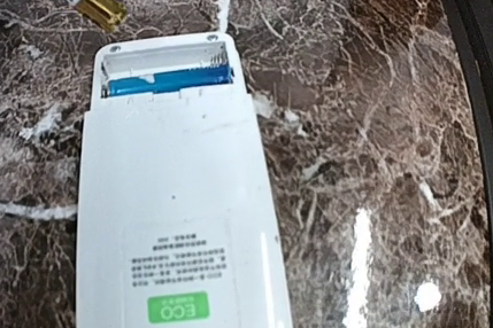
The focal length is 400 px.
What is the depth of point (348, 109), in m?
0.14
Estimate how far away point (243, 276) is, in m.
0.10
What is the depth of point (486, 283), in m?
0.10
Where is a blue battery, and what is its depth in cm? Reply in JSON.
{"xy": [167, 82], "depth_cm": 12.7}
